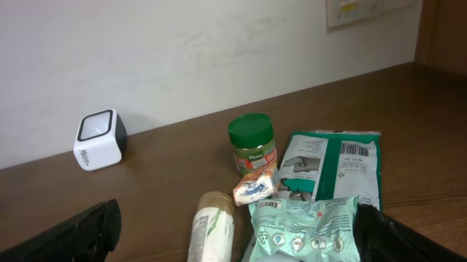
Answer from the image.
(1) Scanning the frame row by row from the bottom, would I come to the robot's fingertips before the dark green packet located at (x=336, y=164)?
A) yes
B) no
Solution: A
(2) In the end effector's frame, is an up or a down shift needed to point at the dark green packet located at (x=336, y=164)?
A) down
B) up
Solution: A
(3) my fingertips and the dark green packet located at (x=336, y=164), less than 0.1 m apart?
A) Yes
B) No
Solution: B
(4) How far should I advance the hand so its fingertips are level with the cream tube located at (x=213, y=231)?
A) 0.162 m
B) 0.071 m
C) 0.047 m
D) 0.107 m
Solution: D
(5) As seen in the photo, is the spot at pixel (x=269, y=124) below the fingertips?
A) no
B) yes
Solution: A
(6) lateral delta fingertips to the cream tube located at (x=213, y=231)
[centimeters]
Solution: 1.9 cm to the left.
